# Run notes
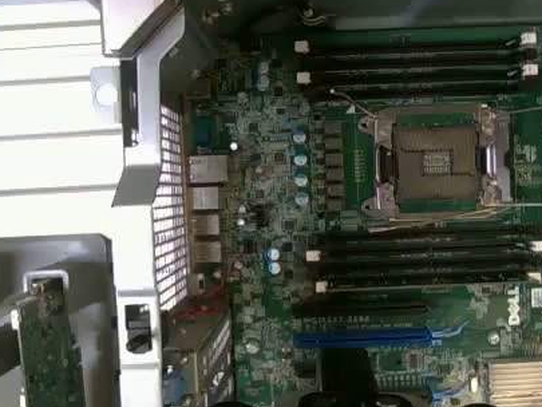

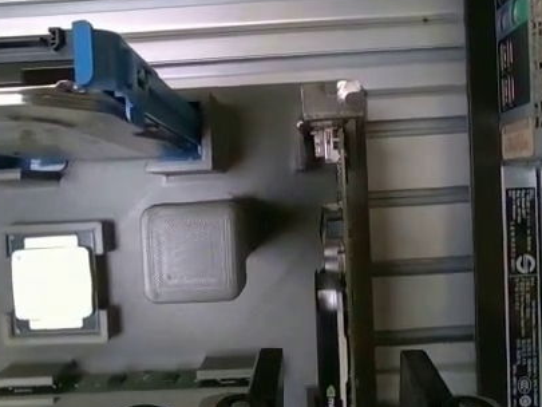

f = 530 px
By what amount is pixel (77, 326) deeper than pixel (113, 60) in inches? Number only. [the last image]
5.6
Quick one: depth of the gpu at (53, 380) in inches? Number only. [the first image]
13.0
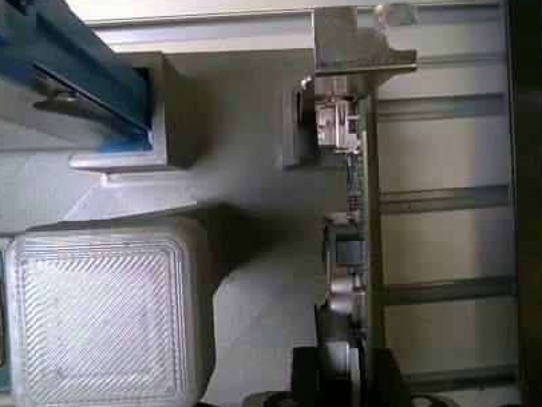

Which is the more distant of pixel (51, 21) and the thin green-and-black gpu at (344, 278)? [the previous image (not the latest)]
pixel (51, 21)
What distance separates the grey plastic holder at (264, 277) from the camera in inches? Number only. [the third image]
8.5
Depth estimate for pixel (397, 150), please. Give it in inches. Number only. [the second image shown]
11.5
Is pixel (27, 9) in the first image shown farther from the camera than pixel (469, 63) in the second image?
yes
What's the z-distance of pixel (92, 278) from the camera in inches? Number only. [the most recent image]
3.0
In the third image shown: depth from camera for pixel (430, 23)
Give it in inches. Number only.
8.7
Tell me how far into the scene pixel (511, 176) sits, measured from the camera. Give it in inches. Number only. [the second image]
10.6
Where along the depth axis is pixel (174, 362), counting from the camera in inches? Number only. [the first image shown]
9.9
